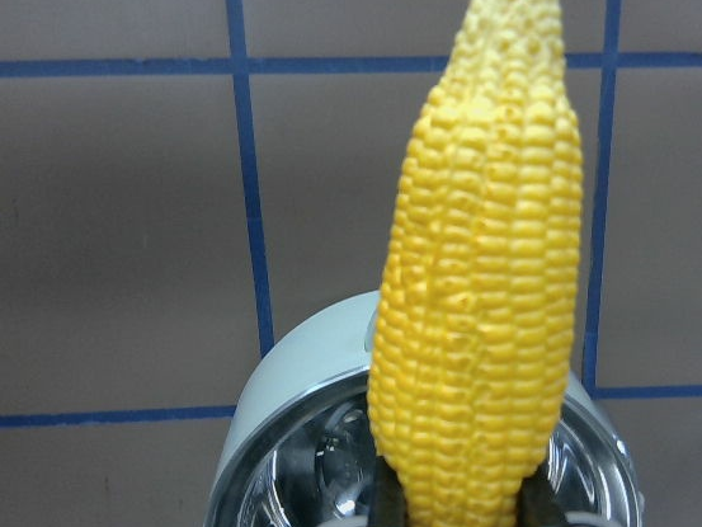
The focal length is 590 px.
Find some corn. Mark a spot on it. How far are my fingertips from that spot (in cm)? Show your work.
Where the fingertips would meet: at (455, 491), depth ≈ 16.0 cm
Corn: at (475, 328), depth ≈ 12.2 cm
Ahead = object depth - fingertip depth = 12.2 - 16.0 = -3.8 cm
Right of the fingertips ≈ 0.1 cm
Down from the fingertips ≈ -4.8 cm
Distance = sqrt(ahead^2 + right^2 + down^2) = sqrt((-3.8)^2 + 0.1^2 + (-4.8)^2) = 6.1 cm
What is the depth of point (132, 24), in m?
0.358
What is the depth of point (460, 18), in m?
0.371
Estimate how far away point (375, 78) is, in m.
0.377
